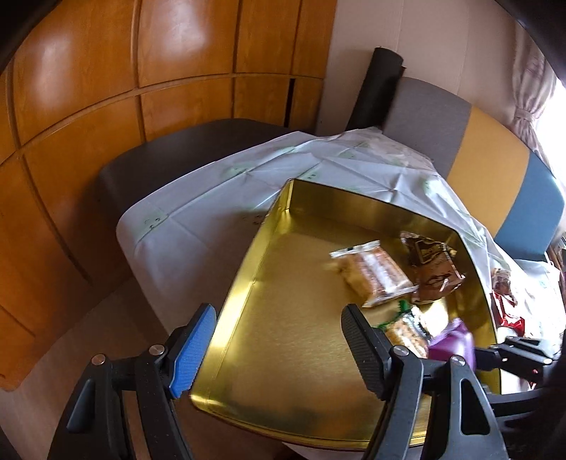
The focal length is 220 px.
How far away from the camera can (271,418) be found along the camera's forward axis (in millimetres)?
132

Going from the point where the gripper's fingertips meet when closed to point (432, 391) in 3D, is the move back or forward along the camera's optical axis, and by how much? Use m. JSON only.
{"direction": "back", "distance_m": 0.076}

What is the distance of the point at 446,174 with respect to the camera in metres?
0.720

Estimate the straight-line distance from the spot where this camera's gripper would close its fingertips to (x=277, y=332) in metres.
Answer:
0.070

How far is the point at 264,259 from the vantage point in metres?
0.244

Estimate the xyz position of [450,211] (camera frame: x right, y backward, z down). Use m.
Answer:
(0.392, -0.375, -0.081)

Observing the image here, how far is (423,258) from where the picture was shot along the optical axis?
0.235m

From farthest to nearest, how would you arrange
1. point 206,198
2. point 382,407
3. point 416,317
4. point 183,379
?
1. point 206,198
2. point 416,317
3. point 382,407
4. point 183,379

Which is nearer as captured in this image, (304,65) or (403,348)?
(403,348)

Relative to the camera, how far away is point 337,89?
1077 millimetres

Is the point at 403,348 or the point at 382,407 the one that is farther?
the point at 382,407

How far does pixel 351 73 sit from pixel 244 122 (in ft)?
2.989

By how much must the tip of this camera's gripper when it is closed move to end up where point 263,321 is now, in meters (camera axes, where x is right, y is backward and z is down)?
(-0.013, -0.063, 0.033)

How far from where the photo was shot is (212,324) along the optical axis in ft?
0.348

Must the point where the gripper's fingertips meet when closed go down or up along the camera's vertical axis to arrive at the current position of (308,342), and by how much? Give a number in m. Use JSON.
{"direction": "down", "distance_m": 0.051}

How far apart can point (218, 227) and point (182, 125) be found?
0.567 m

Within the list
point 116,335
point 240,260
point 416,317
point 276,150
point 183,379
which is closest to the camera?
point 183,379

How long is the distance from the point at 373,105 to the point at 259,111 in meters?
0.579

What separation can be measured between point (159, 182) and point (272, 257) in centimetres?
27.0

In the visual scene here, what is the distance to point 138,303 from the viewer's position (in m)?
0.707

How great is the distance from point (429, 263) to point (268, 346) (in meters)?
0.212

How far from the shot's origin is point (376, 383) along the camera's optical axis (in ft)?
0.206

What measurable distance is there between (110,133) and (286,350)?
2.197 ft

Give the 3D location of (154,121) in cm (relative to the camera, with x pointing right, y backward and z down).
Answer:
(-38.2, -50.9, -39.0)

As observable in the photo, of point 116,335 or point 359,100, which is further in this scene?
point 359,100

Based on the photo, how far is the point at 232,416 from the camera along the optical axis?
0.130 metres

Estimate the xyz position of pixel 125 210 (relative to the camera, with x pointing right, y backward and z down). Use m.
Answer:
(-0.252, -0.293, -0.061)
